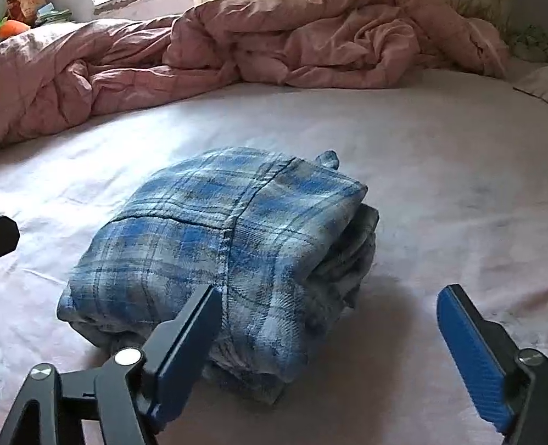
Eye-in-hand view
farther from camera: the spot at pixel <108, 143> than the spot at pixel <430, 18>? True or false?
false
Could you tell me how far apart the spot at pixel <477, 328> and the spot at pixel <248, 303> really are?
107 mm
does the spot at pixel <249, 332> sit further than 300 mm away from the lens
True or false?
false
